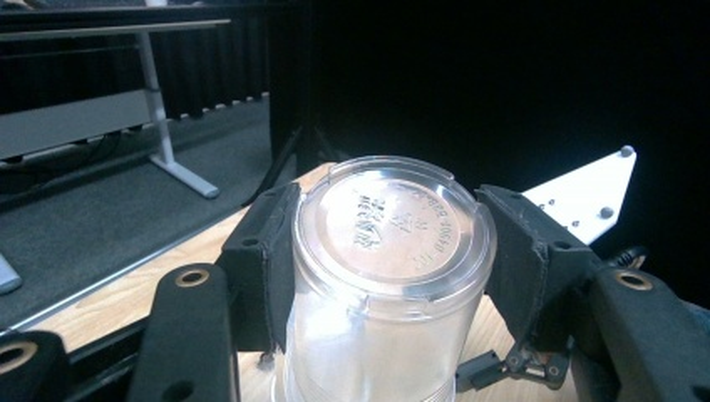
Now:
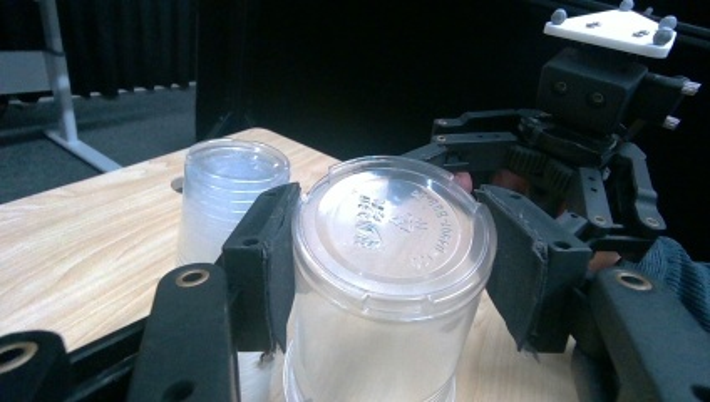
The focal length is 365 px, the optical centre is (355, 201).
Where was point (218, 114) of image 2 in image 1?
[290, 129]
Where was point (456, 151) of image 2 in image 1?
hidden
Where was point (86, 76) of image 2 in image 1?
[176, 102]
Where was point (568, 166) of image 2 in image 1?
hidden
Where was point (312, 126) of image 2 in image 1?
[379, 135]
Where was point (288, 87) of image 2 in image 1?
[354, 99]
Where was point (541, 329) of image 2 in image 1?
on the gripper
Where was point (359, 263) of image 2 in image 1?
moved
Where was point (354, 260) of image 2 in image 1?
moved
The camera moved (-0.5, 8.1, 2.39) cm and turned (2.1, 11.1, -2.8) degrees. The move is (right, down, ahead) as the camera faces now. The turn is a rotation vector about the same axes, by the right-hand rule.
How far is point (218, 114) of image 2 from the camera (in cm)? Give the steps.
Same point in image 1: (290, 129)
Lens distortion: small
Corrected for the turn = (290, 129) rotated by (-2.1, -11.1, 2.8) degrees = (218, 134)
Disparity in y = 134 - 114 = 20 px
Pixels from centre = 134 - 201 = -67 px
Depth = (focal length * move down - pixels from centre * move ahead) / disparity = (365 * 8.1 - (-67) * 2.39) / 20 = (2956.5 - (-160.13)) / 20 = 3116.63 / 20 = 155.8 cm
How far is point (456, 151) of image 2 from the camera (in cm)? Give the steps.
Same point in image 1: hidden, so can't triangulate
Depth: about 19.9 cm
